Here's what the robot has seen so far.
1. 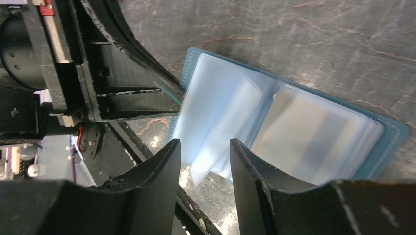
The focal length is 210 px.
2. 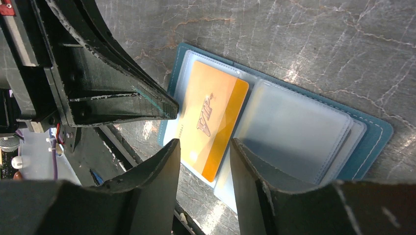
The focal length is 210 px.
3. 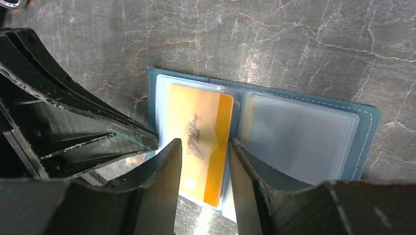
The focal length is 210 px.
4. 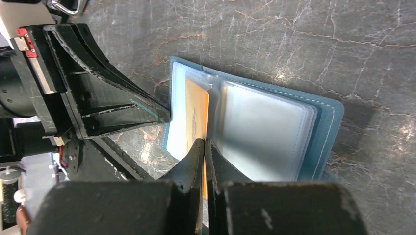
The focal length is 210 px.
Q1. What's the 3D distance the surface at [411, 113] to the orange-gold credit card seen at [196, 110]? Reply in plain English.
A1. As the crow flies, the surface at [411, 113] to the orange-gold credit card seen at [196, 110] is 5.2 inches.

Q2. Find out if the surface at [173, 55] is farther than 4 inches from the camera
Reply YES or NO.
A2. YES

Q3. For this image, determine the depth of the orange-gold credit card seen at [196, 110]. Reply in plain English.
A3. From the viewpoint of this photo, the orange-gold credit card seen at [196, 110] is 6.7 inches away.

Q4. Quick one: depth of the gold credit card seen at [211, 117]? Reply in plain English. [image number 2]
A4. From the lens, the gold credit card seen at [211, 117] is about 6.4 inches away.

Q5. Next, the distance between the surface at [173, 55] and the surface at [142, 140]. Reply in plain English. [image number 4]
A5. Taking depth into account, the surface at [173, 55] and the surface at [142, 140] are 4.4 inches apart.

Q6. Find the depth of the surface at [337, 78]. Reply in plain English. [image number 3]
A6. The distance from the camera to the surface at [337, 78] is 4.6 inches.

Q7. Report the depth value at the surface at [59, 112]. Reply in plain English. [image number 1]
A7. Seen from the camera, the surface at [59, 112] lies at a depth of 6.1 inches.

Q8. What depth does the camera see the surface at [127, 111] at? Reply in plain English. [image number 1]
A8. The surface at [127, 111] has a depth from the camera of 7.1 inches.

